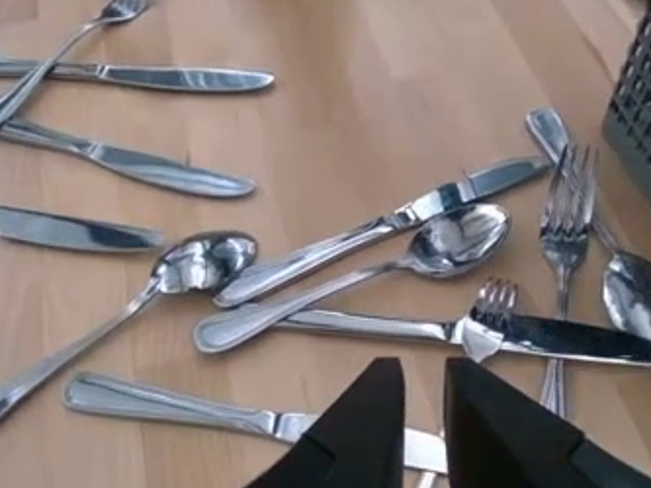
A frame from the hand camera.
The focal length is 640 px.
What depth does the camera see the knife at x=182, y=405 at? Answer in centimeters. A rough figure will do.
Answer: 31 centimeters.
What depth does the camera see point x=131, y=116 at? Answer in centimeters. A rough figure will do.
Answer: 43 centimeters.
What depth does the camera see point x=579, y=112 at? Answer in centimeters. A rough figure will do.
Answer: 41 centimeters.
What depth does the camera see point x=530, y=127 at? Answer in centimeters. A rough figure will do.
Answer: 40 centimeters.
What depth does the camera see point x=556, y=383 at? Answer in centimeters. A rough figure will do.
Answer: 31 centimeters.
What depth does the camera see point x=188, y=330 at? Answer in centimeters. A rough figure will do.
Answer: 34 centimeters.
